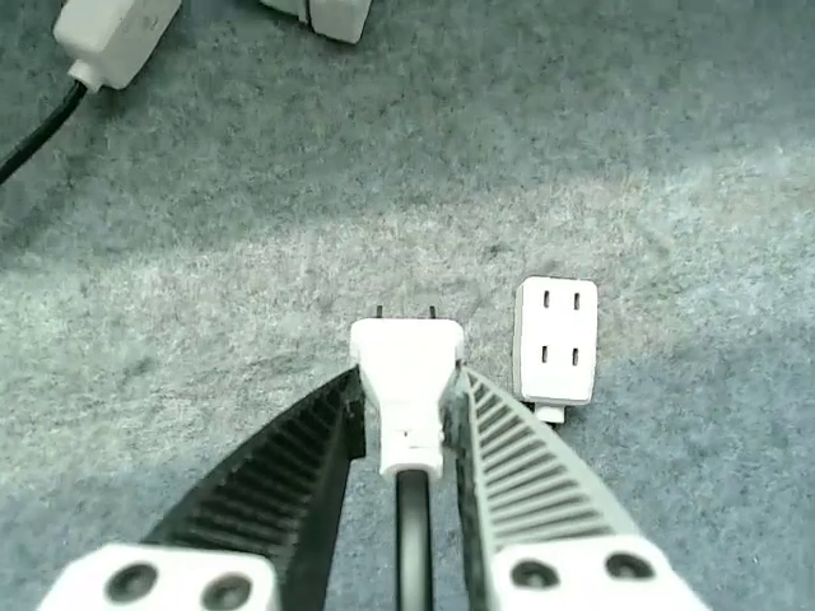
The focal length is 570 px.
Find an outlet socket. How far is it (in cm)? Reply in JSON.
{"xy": [557, 339], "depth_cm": 22.4}
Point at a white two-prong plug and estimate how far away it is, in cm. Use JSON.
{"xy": [404, 350], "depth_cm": 13.1}
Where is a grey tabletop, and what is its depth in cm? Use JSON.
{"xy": [637, 153], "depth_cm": 26.7}
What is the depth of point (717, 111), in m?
0.28
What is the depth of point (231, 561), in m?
0.07
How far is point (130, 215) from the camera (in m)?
0.22
